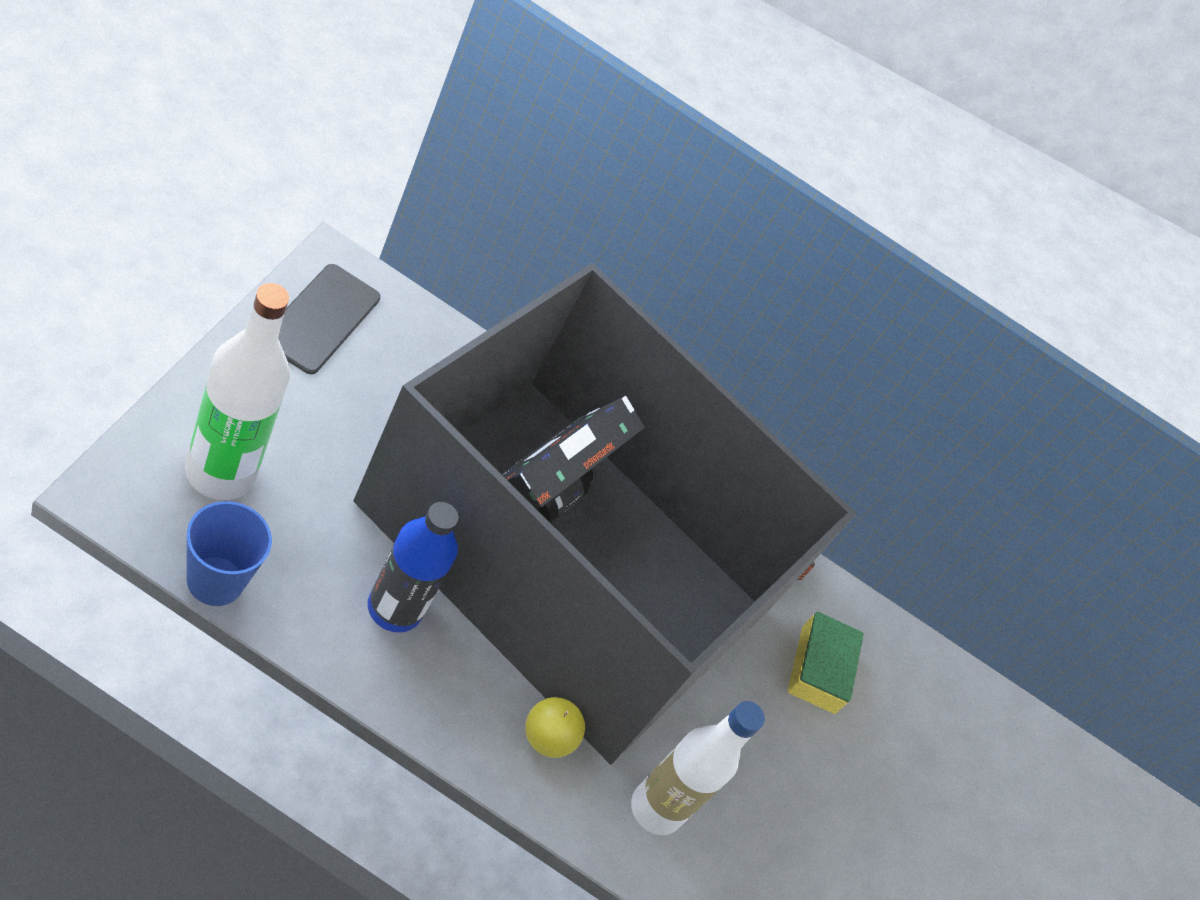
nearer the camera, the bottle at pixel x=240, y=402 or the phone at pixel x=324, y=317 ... the bottle
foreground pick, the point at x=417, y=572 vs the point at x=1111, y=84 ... the point at x=417, y=572
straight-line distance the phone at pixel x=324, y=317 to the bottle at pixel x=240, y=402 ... 0.33 m
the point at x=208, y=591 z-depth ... 1.56 m
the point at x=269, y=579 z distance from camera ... 1.63 m
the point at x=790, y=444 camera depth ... 2.24 m
